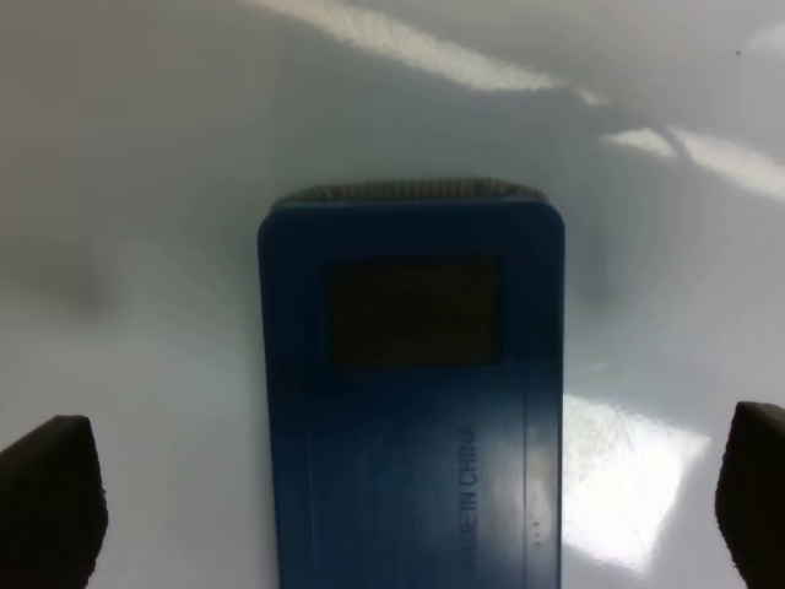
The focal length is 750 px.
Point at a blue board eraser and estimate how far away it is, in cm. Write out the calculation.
Position in the image: (412, 295)
Endpoints: (268, 384), (561, 384)
Size in the image = 561 − 268 = 293 px
Actual size ≈ 5.3 cm
Depth = focal length × actual size ÷ size in the image = 750 × 5.3 ÷ 293 = 13.6 cm
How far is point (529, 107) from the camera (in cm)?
15.2
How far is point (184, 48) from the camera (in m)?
0.145
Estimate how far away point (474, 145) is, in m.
0.153
